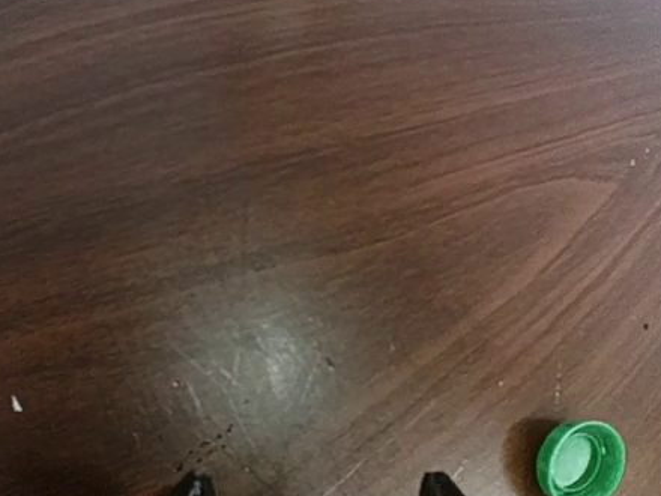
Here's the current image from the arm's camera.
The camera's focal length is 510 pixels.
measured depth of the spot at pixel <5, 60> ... 0.15 metres
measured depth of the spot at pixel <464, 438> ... 0.15 metres
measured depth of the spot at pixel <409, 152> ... 0.18 metres
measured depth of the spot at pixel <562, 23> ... 0.26 metres
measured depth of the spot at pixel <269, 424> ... 0.13 metres
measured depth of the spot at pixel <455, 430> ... 0.15 metres
